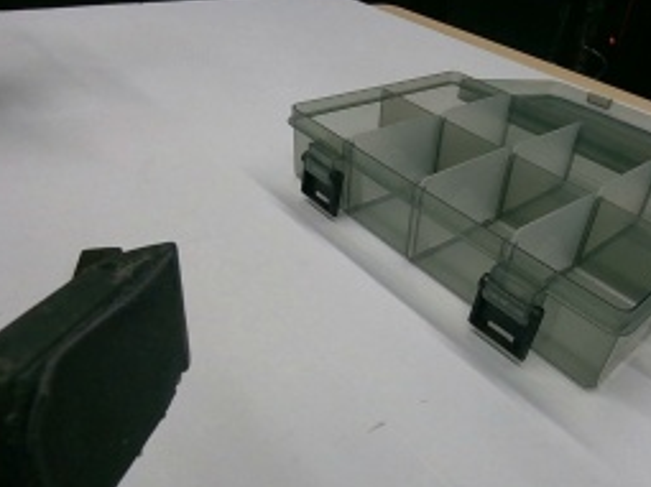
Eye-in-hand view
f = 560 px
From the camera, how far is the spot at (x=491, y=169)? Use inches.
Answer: The camera is 10.1 in from the spot at (x=491, y=169).
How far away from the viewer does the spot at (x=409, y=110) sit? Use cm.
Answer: I'd estimate 30.8 cm.
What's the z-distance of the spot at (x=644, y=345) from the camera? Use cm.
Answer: Roughly 21.4 cm from the viewpoint.
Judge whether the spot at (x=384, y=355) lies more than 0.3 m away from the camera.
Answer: nope
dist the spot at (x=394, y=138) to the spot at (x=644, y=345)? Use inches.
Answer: Approximately 5.9 in.
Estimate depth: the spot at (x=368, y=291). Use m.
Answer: Its depth is about 0.238 m.
